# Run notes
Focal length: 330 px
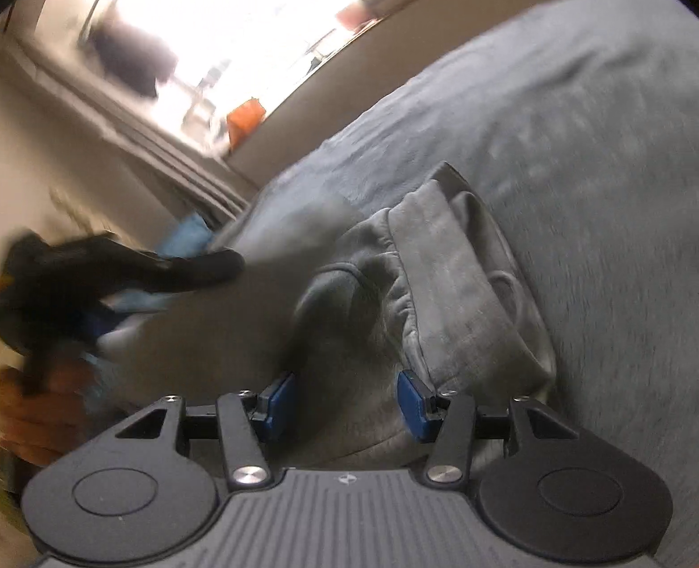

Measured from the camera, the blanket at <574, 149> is 21 centimeters away.
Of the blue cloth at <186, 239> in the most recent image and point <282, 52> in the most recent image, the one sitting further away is point <282, 52> in the most recent image.
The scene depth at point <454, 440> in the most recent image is 7 centimeters.
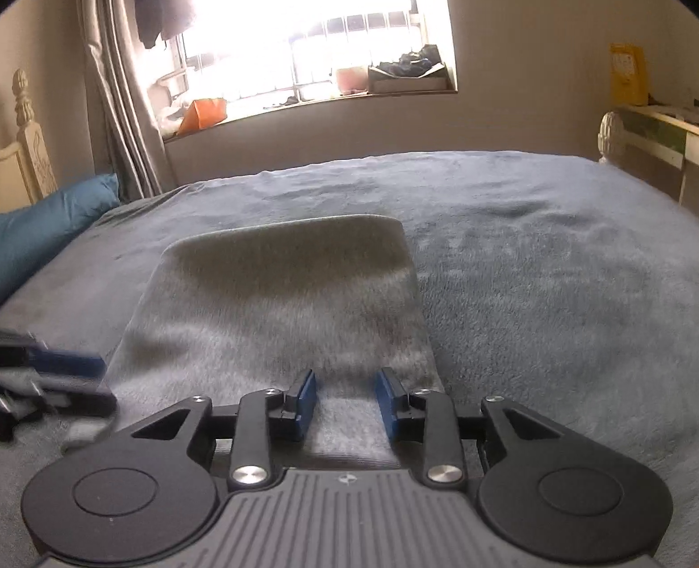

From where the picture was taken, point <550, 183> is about 47 centimeters away.
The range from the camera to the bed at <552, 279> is 27 centimeters.
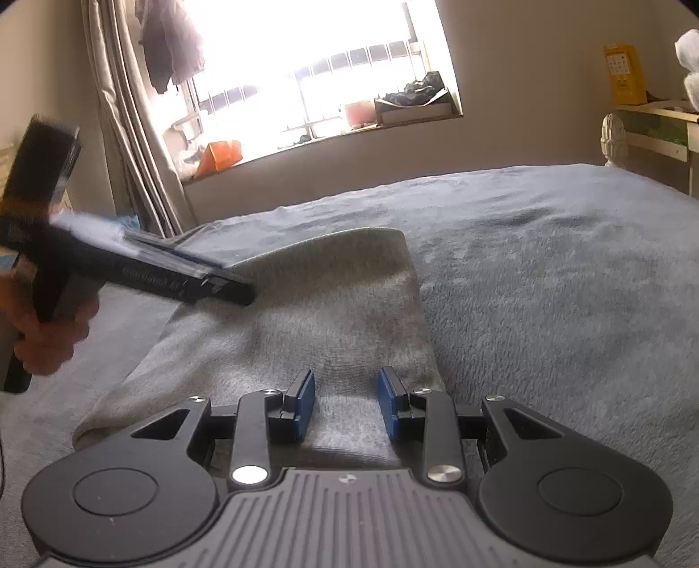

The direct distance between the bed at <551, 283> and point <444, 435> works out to 24 centimeters.
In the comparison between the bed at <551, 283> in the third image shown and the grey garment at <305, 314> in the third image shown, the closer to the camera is the grey garment.
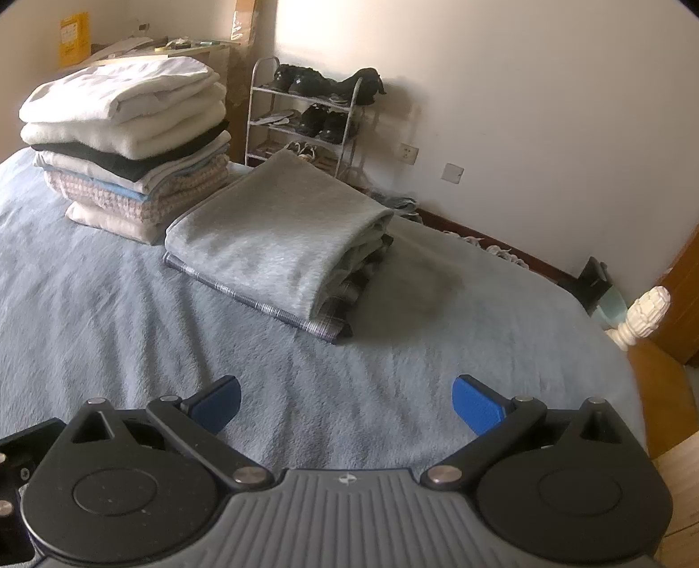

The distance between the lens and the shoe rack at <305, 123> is 122 centimeters.
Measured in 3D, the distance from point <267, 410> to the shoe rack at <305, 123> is 121 centimeters.
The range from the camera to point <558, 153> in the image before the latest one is 115 centimeters.
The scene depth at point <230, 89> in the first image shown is 187 centimeters.
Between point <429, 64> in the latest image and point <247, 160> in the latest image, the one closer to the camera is point <429, 64> in the latest image.
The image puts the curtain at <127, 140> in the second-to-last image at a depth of 123 centimeters.
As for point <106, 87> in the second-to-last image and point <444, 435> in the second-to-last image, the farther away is point <106, 87> in the second-to-last image.
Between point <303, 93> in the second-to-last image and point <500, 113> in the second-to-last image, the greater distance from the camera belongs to point <303, 93> in the second-to-last image.
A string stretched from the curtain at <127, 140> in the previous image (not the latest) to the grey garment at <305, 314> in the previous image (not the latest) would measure 163 centimeters.
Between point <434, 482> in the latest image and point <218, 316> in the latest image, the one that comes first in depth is point <434, 482> in the latest image.
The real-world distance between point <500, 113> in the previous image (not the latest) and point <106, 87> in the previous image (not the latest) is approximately 183 centimeters.
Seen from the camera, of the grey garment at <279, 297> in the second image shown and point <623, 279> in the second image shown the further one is point <623, 279> in the second image shown.
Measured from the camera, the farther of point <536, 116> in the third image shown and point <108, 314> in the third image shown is point <536, 116> in the third image shown.
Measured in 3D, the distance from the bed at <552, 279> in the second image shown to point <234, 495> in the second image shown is 30 centimeters.
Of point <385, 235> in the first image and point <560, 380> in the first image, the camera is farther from point <385, 235> in the first image.
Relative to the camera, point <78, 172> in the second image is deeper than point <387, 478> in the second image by 107 centimeters.
